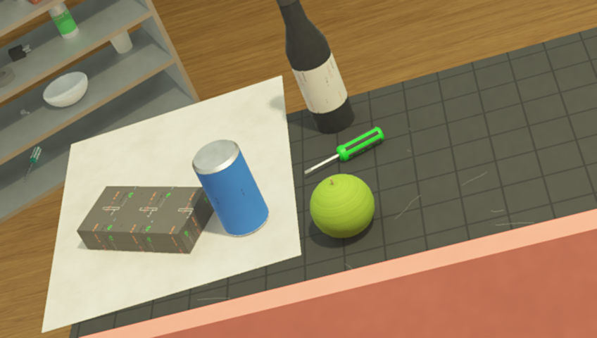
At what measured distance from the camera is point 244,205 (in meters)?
1.423

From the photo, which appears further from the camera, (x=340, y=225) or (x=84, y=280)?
(x=84, y=280)

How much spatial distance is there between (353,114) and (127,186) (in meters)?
0.342

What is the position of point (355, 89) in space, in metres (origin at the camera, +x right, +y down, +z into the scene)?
(0.157, -0.217, 2.976)

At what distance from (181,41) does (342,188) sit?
2.241 metres

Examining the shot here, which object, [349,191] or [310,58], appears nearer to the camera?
[349,191]

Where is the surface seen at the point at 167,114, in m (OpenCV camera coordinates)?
(-0.211, -0.088, 1.748)

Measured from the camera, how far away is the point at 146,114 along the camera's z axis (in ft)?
10.525

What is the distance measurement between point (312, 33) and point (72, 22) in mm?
1670

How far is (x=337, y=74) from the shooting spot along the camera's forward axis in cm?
152.3

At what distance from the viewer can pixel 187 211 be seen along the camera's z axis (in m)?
1.470

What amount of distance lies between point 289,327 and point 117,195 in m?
0.736

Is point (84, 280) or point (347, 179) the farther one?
point (84, 280)

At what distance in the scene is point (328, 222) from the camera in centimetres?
134.6

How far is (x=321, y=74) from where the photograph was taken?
1499mm

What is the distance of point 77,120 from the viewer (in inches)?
130.38

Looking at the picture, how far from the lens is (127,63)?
313.6cm
